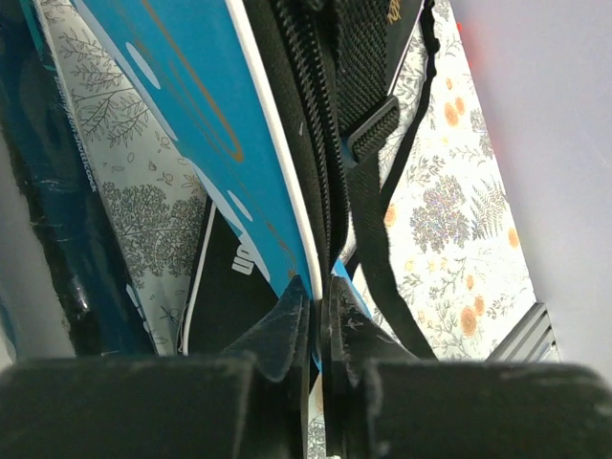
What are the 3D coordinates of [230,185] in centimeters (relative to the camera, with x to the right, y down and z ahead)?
(-2.5, -1.5, 14.1)

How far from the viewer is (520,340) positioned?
2.057 feet

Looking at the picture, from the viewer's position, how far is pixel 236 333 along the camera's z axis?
0.29 meters

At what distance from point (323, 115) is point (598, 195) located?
0.68 metres

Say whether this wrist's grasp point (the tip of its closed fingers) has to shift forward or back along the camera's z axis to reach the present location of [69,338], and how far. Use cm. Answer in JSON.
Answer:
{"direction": "forward", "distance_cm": 8.6}

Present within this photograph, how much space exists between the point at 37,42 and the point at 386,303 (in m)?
0.37

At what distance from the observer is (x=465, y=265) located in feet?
1.85

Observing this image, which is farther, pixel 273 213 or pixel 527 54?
pixel 527 54

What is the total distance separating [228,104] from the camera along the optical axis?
0.368 feet

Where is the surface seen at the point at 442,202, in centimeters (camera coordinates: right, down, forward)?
(18.7, -3.7, 55.3)

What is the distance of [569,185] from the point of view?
0.64 m

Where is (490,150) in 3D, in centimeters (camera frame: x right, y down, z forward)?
(31.1, -13.3, 67.7)

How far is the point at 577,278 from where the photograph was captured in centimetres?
66.7

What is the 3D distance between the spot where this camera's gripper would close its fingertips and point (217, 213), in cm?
17.5

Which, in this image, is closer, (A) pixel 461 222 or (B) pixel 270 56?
(B) pixel 270 56

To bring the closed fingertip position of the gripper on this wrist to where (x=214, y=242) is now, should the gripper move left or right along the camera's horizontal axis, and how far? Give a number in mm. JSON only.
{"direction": "left", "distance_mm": 71}

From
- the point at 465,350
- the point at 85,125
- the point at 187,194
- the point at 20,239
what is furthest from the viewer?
the point at 465,350

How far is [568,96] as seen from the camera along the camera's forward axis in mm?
609

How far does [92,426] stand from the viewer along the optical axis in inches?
1.22

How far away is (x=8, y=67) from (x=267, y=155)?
0.687ft

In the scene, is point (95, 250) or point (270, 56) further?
point (95, 250)

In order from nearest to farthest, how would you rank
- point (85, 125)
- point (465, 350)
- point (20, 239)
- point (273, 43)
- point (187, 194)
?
point (273, 43) → point (20, 239) → point (85, 125) → point (187, 194) → point (465, 350)

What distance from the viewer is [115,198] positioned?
0.942 ft

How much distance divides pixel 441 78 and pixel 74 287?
1.855 ft

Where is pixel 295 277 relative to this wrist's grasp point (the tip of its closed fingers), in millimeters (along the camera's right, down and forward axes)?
(-9, -5, -14)

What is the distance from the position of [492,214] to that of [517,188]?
97mm
